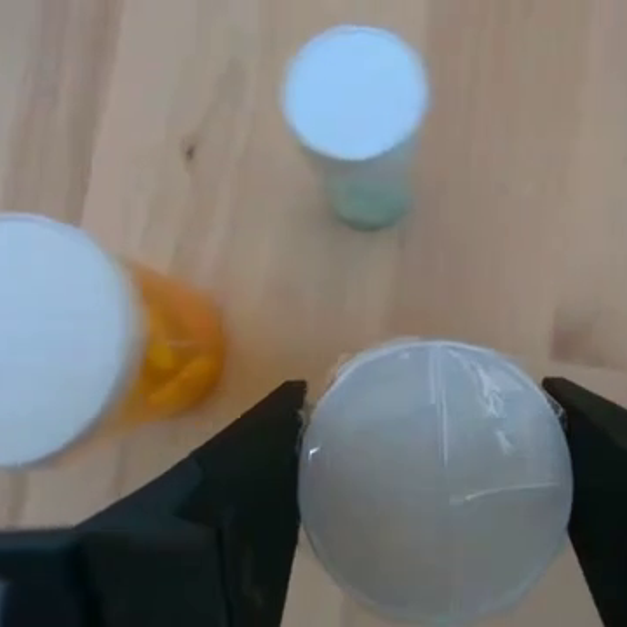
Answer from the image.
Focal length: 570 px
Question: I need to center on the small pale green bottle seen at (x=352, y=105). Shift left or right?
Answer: Looks like left.

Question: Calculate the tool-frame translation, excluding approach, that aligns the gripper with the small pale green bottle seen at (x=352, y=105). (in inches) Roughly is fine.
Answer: It's 1 in left and 2 in up in the gripper's frame.

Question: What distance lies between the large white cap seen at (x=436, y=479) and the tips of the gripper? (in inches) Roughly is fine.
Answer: Roughly 1 in.

